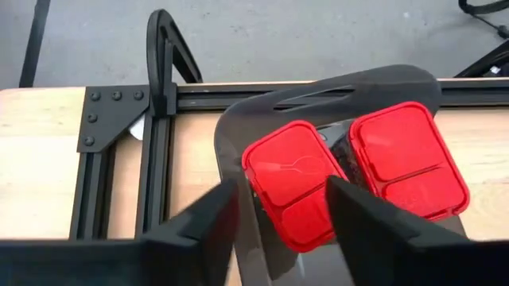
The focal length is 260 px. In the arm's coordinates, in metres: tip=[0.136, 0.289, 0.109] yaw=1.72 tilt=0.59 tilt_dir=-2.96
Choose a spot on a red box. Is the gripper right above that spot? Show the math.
Red box: pixel (289, 161)
Going straight down, the gripper lands at: (277, 193)
Gap right in the image ≈ 0.005 m
Gap up in the image ≈ 0.016 m
Image right, in the arm's axes = (cos(yaw), sin(yaw)) = (cos(1.72), sin(1.72)) = (-0.149, 0.989)
Image up, in the arm's axes = (-sin(yaw), cos(yaw)) = (-0.989, -0.149)
Move = gap right * image right + gap up * image up = 0.005 * (-0.149, 0.989) + 0.016 * (-0.989, -0.149) = (-0.017, 0.003) m
New position = tip + move = (0.136, 0.289) + (-0.017, 0.003) = (0.119, 0.292) m
Length of the move = sqrt((-0.017)^2 + 0.003^2) = 0.017 m
Lined up (within 0.02 m)? 0.017 < 0.02, so yes
